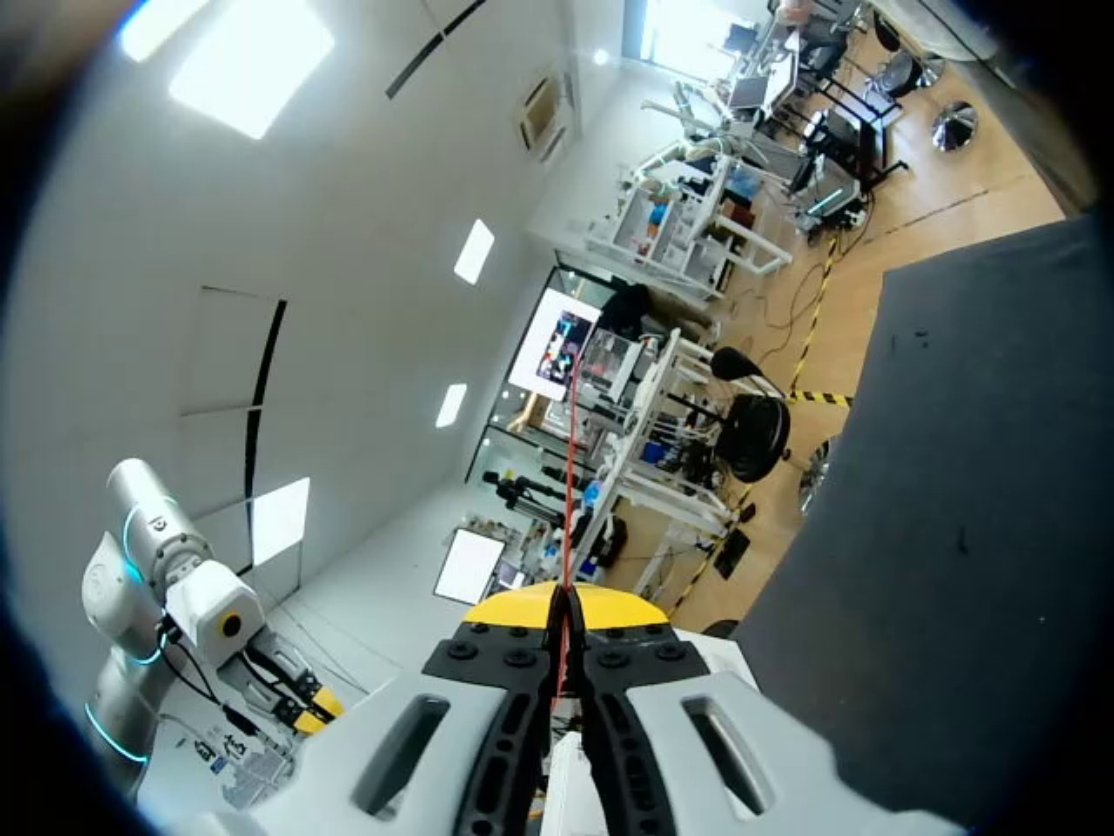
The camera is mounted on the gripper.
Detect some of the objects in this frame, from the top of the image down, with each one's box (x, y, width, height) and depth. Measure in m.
- white workbench: [585, 153, 207, 147]; 3.898 m
- ceiling light panel: [454, 219, 40, 65]; 3.340 m
- wall-mounted screen: [508, 289, 93, 112]; 2.099 m
- black office chair: [710, 347, 80, 137]; 1.215 m
- ceiling light panel: [435, 383, 31, 45]; 4.656 m
- ceiling light panel: [252, 477, 58, 89]; 1.953 m
- wall-mounted screen: [433, 529, 72, 75]; 2.373 m

